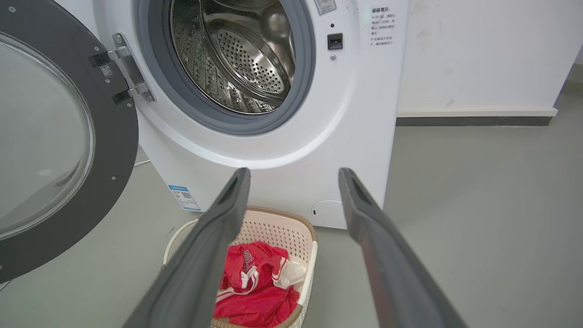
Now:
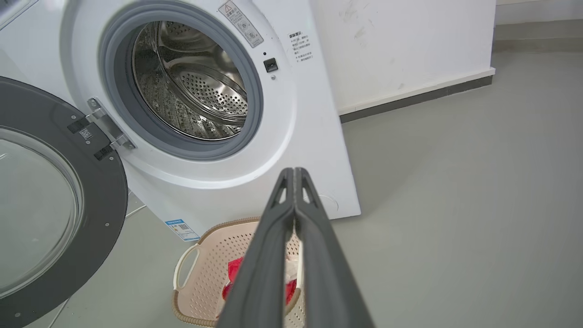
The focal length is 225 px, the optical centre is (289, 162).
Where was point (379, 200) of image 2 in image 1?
[400, 221]
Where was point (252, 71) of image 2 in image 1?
[310, 44]
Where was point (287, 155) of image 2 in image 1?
[323, 149]
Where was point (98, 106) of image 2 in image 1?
[123, 44]
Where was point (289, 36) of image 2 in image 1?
[372, 10]
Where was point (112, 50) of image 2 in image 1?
out of view
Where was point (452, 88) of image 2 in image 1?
[504, 119]
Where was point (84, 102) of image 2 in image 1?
[108, 35]
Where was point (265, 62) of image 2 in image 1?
[329, 36]
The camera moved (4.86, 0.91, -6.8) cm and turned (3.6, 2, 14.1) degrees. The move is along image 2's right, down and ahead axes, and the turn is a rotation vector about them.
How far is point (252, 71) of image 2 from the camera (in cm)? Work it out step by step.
Same point in image 1: (310, 44)
Lens distortion: small
With the camera's turn undone = (310, 44) rotated by (-3.6, -2, -14.1) degrees = (275, 61)
Parallax in x = 275 - 252 = 23 px
Pixels from centre = 275 - 289 = -14 px
Depth = (focal length × move right - pixels from centre × move ahead) / parallax = (225 × 4.86 - (-14) × (-6.8)) / 23 = (1093.5 - 95.2) / 23 = 998.3 / 23 = 43.4 cm
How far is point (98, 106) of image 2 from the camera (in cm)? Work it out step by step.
Same point in image 1: (123, 44)
Lens distortion: small
With the camera's turn undone = (123, 44) rotated by (-3.6, -2, -14.1) degrees = (93, 103)
Parallax in x = 93 - 98 = -5 px, too small to triangulate
Estimated depth ≈ 50.3 cm
